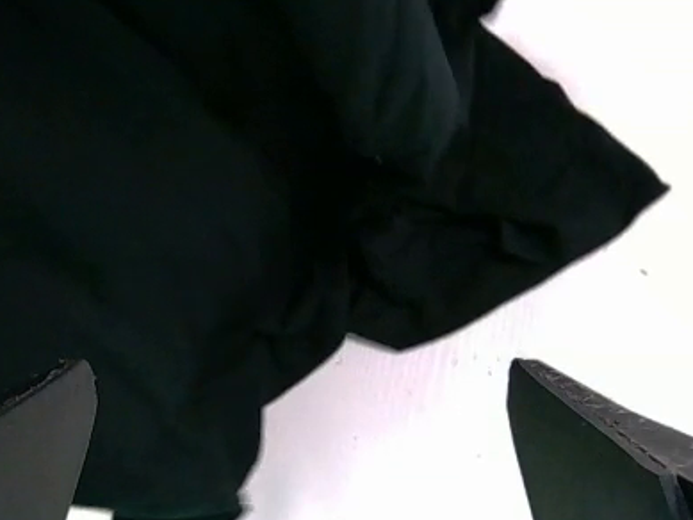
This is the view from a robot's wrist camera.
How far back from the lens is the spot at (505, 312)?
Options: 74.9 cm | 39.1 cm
39.1 cm
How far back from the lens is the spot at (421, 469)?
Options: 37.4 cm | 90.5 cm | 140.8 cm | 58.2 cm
37.4 cm
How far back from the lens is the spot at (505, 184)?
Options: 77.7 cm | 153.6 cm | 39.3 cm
39.3 cm
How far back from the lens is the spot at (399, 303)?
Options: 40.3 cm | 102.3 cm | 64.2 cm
40.3 cm
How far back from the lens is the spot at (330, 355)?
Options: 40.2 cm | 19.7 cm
40.2 cm
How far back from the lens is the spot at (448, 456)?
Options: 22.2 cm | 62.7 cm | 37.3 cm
37.3 cm
